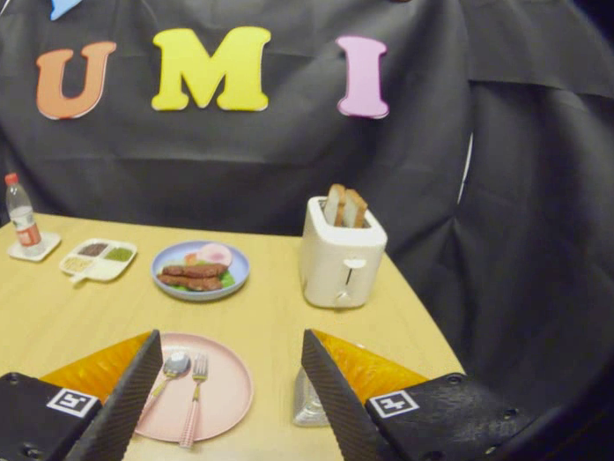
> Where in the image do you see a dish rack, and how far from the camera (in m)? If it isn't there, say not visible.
not visible
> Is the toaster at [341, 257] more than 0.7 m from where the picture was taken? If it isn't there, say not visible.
Nope.
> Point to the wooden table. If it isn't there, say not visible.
[24, 310]
